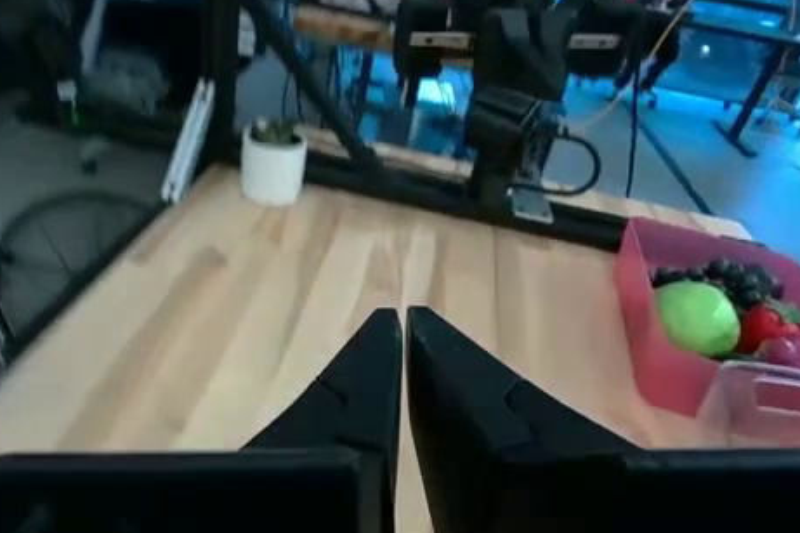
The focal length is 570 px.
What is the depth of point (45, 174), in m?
2.327
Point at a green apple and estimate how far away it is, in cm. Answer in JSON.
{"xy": [700, 318], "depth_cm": 49.0}
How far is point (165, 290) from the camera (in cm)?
51.6
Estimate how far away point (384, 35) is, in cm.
160.9
